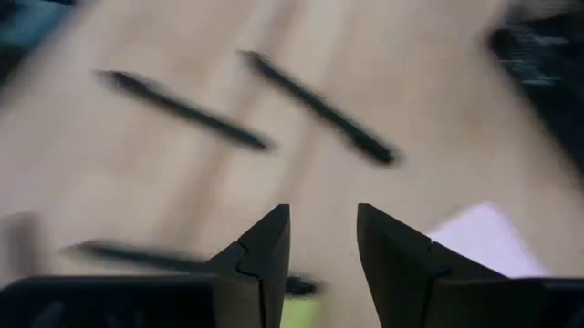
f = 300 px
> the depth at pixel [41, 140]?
20.7 centimeters.
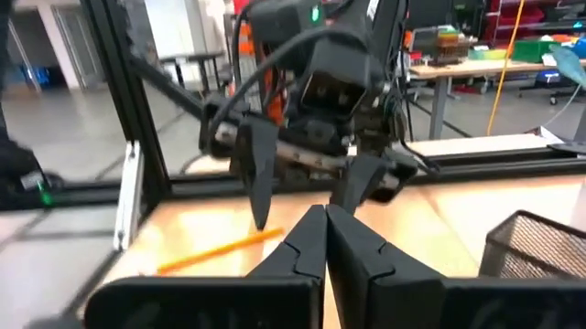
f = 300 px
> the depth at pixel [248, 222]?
41.6 centimeters.
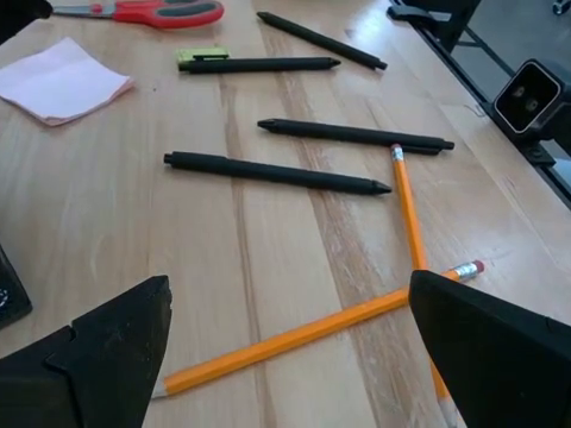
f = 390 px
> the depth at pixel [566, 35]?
295.4 centimeters.
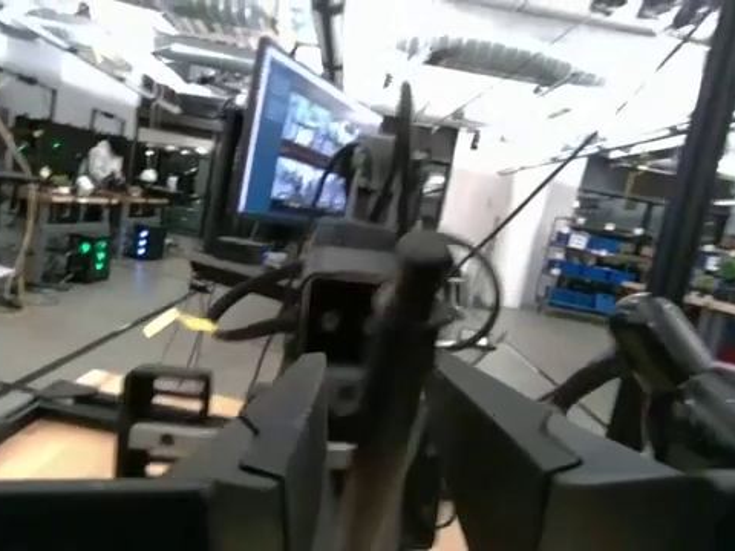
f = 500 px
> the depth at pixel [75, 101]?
509.5 centimeters.
